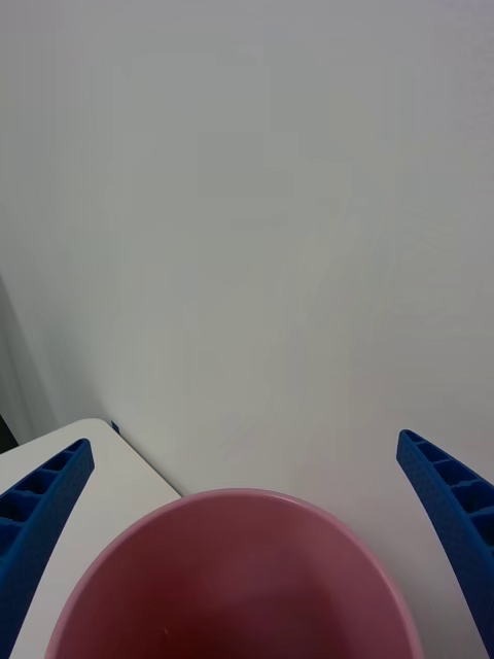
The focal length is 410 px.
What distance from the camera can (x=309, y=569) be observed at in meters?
0.25

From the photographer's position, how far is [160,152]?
380 mm

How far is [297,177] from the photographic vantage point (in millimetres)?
268

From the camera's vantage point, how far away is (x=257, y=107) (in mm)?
276

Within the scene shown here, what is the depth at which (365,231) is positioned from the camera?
0.24 metres

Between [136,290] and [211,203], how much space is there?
19.3 centimetres

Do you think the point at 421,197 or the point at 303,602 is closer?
the point at 421,197

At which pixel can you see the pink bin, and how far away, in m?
(238, 578), 0.271 m

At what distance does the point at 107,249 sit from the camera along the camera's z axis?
0.53 metres

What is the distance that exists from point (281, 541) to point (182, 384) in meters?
0.25

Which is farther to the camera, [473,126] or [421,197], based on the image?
[421,197]

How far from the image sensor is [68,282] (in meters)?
0.68

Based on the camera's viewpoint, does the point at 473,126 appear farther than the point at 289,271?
No

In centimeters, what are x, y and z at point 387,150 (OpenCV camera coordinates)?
(7.8, -9.9, 21.8)

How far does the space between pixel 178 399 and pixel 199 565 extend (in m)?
0.24

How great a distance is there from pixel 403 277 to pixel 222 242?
16.7 cm

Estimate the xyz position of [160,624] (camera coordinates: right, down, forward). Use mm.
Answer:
(-53, 186, 255)

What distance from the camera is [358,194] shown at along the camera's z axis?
0.782 ft
